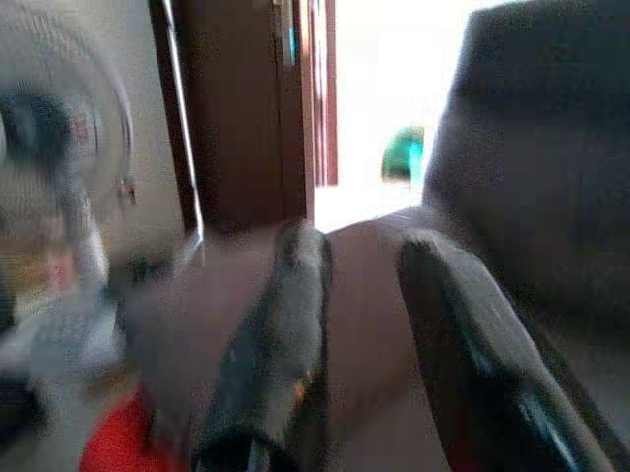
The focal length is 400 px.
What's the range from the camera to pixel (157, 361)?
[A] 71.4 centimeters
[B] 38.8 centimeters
B
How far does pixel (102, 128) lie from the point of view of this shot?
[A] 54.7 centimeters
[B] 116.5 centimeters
A
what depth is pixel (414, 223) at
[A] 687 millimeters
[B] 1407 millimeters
A
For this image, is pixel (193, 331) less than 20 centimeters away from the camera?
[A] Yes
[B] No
B
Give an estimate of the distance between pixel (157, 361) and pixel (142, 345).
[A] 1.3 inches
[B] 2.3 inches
A
